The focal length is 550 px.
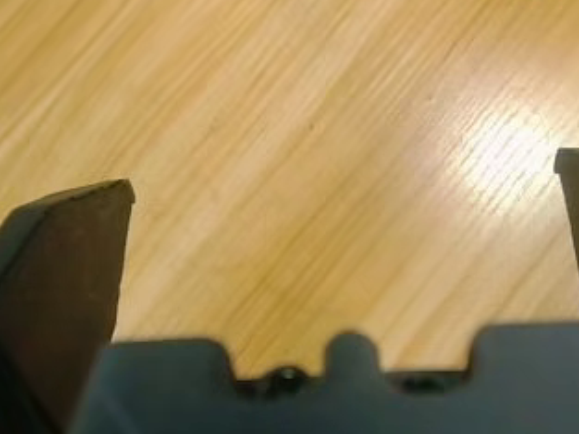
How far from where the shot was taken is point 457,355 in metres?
0.23

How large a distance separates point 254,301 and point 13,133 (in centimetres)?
12.6

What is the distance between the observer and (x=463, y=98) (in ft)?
0.78

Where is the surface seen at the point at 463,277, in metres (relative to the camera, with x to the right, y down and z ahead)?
(0.075, 0.026, 0.230)

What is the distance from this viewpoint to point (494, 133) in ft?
0.78

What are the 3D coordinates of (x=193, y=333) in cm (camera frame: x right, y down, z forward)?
(-4.0, 4.9, 23.4)

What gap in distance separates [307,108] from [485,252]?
0.10 m

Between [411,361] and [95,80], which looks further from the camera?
[95,80]

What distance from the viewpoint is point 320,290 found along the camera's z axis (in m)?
0.23

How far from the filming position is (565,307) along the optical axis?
0.23m

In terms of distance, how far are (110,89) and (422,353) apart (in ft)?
0.58

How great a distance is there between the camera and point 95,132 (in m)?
0.24

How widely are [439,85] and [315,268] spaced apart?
9.8 centimetres

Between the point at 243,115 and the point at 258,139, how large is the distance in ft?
0.04

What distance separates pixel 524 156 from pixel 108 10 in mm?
195

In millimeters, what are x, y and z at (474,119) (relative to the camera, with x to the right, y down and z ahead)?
(82, -44, 238)

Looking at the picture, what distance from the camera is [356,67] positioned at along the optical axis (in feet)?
0.80

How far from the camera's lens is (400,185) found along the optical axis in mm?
236

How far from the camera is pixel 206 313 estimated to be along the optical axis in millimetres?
234
